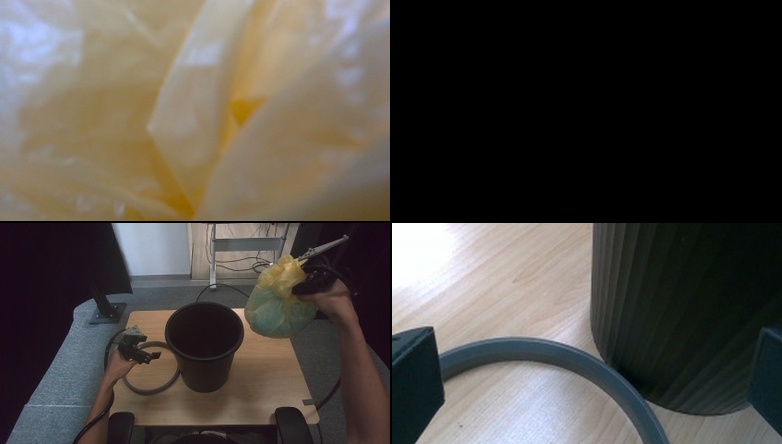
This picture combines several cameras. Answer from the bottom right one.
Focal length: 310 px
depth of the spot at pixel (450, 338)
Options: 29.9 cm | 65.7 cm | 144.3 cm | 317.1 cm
29.9 cm

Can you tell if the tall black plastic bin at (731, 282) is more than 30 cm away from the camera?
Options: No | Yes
No

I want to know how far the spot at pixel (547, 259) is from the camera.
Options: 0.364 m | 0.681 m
0.364 m

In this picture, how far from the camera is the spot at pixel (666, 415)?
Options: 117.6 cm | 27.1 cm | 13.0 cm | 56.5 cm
27.1 cm

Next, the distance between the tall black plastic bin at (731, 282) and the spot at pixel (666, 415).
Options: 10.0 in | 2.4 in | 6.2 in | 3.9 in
6.2 in

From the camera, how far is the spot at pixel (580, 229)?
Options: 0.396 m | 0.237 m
0.396 m

